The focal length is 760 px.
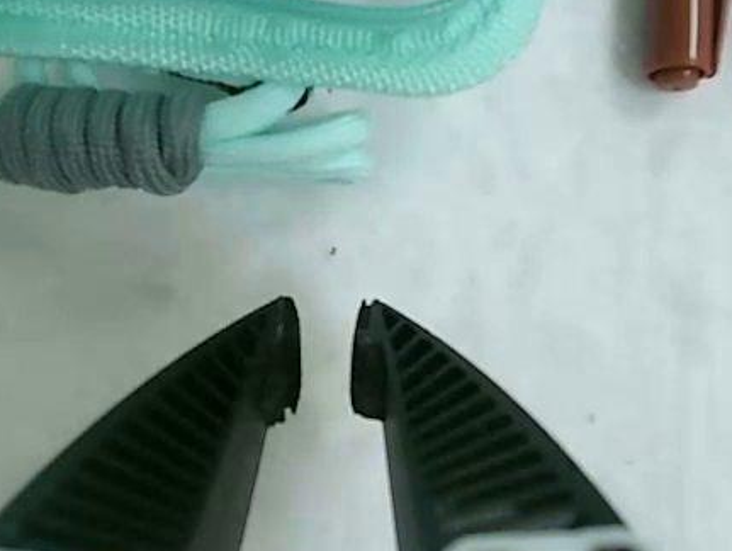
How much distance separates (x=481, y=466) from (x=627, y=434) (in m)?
0.09

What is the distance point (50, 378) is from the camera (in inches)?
6.76

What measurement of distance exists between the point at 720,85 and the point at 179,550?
158 mm

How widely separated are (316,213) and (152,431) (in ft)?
0.27

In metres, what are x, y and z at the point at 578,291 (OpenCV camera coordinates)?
(0.049, 0.004, 0.176)

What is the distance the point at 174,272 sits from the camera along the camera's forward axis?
173 mm

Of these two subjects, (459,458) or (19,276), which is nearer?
(459,458)

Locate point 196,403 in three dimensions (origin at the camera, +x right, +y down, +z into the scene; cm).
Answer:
(-2.4, 1.8, 11.0)

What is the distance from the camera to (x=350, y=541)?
172 millimetres

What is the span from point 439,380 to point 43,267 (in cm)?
10.0

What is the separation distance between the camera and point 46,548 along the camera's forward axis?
8.3cm

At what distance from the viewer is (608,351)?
17.6 cm

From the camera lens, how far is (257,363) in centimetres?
12.2

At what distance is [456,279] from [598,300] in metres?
0.03

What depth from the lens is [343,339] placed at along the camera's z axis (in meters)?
0.17

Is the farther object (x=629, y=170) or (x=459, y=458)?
(x=629, y=170)

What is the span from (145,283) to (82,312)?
1.5 cm

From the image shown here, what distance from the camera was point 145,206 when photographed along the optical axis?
0.569 ft

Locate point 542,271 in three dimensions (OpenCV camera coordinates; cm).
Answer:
(4.0, -0.1, 17.6)

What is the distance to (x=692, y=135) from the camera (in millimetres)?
179
